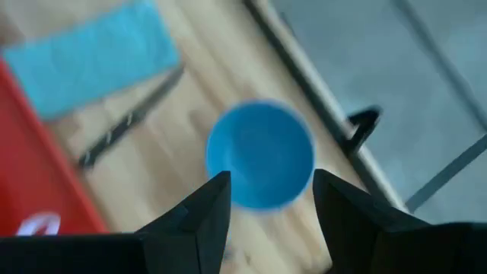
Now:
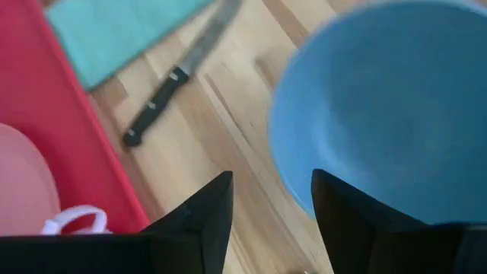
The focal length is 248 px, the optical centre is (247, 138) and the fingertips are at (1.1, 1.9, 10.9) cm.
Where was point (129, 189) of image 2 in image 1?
[87, 202]
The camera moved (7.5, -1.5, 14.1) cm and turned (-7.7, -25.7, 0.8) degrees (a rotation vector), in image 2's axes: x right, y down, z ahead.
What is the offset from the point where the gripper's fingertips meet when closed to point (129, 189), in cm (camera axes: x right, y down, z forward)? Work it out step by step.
In image 1: (87, 202)
Lens distortion: small
Corrected for the turn = (87, 202) rotated by (7.7, 25.7, -0.8) degrees = (218, 161)
Disparity in x = 218 - 129 = 89 px
Pixels from centre = 218 - 247 = -29 px
Depth = (focal length · move right - pixels from centre · move ahead) / disparity = (248 · 7.5 - (-29) · 14.1) / 89 = (1860 - (-408.9)) / 89 = 2268.9 / 89 = 25.5 cm
Right of the camera ≈ -12.3 cm
Down from the camera ≈ 5.3 cm
From the fingertips = (right, down, depth) - fingertips = (-12.3, 5.3, 25.5) - (1.1, 1.9, 10.9) = (-13.4, 3.4, 14.6) cm
If I closed now, would that point be between the fingertips? no
